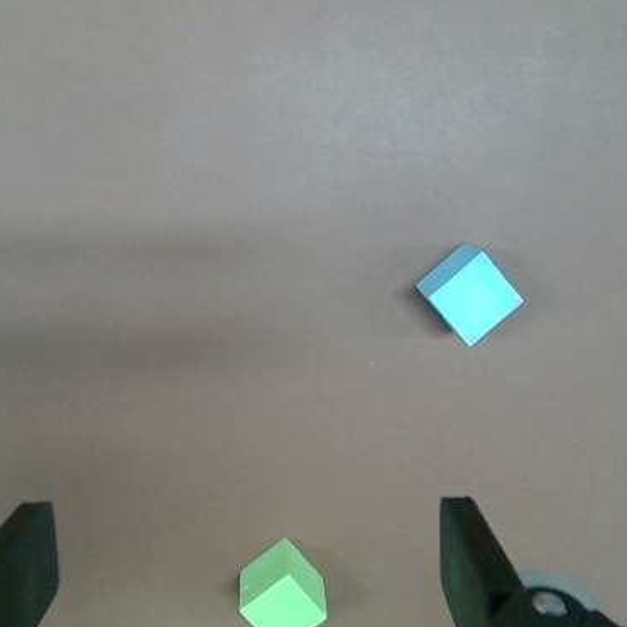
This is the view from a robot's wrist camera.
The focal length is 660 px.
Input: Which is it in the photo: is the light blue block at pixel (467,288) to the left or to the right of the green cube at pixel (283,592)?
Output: right
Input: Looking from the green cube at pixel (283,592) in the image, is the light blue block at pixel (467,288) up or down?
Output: up
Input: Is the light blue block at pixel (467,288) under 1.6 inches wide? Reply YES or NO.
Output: NO
